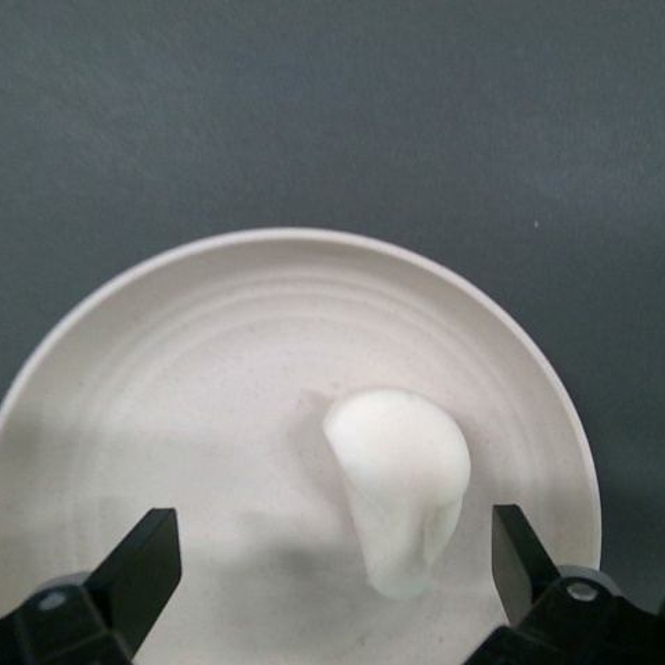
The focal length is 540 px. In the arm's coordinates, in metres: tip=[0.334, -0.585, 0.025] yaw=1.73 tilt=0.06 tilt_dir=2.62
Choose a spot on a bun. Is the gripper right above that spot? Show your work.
Bun: pixel (396, 489)
Where the gripper would land: (339, 508)
Offset right in the picture: about 0.019 m
Offset up in the picture: about 0.010 m
Picture right, in the arm's axes = (cos(yaw), sin(yaw)) = (cos(1.73), sin(1.73)) = (-0.159, 0.987)
Picture up, in the arm's axes = (-sin(yaw), cos(yaw)) = (-0.987, -0.159)
Move = offset right * picture right + offset up * picture up = 0.019 * (-0.159, 0.987) + 0.010 * (-0.987, -0.159) = (-0.013, 0.017) m
New position = tip + move = (0.334, -0.585) + (-0.013, 0.017) = (0.321, -0.568) m
Length of the move = sqrt((-0.013)^2 + 0.017^2) = 0.021 m
Lined up (within 0.02 m)? 0.021 >= 0.02, so no
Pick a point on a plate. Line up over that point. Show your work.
Plate: pixel (173, 414)
Where the gripper would land: (339, 508)
Offset right in the picture: about -0.057 m
Offset up in the picture: about 0.036 m
Picture right, in the arm's axes = (cos(yaw), sin(yaw)) = (cos(1.73), sin(1.73)) = (-0.159, 0.987)
Picture up, in the arm's axes = (-sin(yaw), cos(yaw)) = (-0.987, -0.159)
Move = offset right * picture right + offset up * picture up = -0.057 * (-0.159, 0.987) + 0.036 * (-0.987, -0.159) = (-0.026, -0.062) m
New position = tip + move = (0.334, -0.585) + (-0.026, -0.062) = (0.308, -0.647) m
Length of the move = sqrt((-0.026)^2 + (-0.062)^2) = 0.067 m
Lined up to begin with (within 0.02 m)? 0.067 >= 0.02, so no
